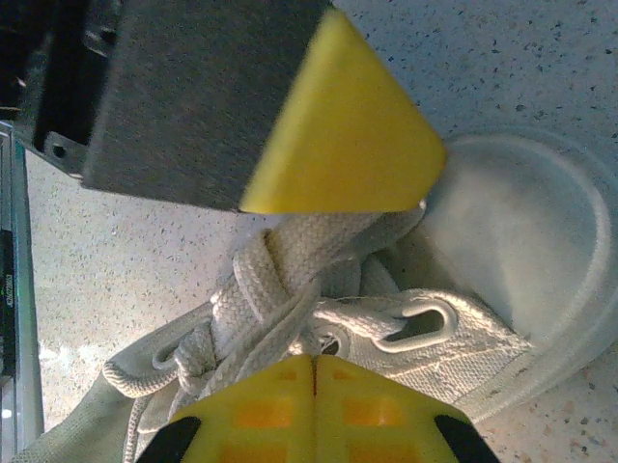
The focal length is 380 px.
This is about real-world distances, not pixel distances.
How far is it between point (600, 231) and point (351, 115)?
72 mm

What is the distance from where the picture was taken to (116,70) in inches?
2.51

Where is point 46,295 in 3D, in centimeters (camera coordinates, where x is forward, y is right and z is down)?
(37.0, -26.0, 6.0)

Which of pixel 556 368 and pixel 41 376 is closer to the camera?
pixel 556 368

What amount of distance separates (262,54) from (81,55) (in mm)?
50

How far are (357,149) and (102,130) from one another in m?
0.05

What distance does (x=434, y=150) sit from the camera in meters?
0.08

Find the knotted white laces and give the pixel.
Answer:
[261,280]

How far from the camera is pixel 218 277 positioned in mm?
234

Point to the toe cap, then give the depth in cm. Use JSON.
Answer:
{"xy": [521, 231], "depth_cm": 9.7}

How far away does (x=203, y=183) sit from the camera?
0.07m

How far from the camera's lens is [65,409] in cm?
29.8

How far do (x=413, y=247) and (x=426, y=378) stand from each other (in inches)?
1.48

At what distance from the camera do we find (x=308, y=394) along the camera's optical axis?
7.1 cm

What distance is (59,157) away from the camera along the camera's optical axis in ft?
0.27

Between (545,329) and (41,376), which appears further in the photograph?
(41,376)

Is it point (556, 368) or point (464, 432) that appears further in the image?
point (556, 368)

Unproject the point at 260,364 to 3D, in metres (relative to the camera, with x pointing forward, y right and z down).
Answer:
(0.098, -0.013, 0.033)

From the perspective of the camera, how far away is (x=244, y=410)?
71 millimetres
